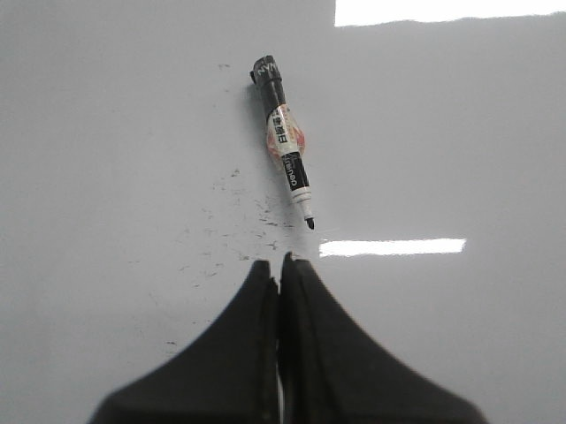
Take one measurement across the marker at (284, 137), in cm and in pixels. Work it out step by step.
Actual size: about 12.9 cm
Edge pixels: (265, 57), (304, 219)
Apparent size = sqrt((304 - 265)^2 + (219 - 57)^2) = 167 px
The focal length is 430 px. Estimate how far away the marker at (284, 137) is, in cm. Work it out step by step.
Depth = focal length * actual size / apparent size = 430 * 12.9 / 167 = 33.2 cm
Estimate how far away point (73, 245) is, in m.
0.339
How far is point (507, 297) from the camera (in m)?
0.322
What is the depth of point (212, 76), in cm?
36.2
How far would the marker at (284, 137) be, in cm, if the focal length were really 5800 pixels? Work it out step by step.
Depth = focal length * actual size / apparent size = 5800 * 12.9 / 167 = 448.0 cm
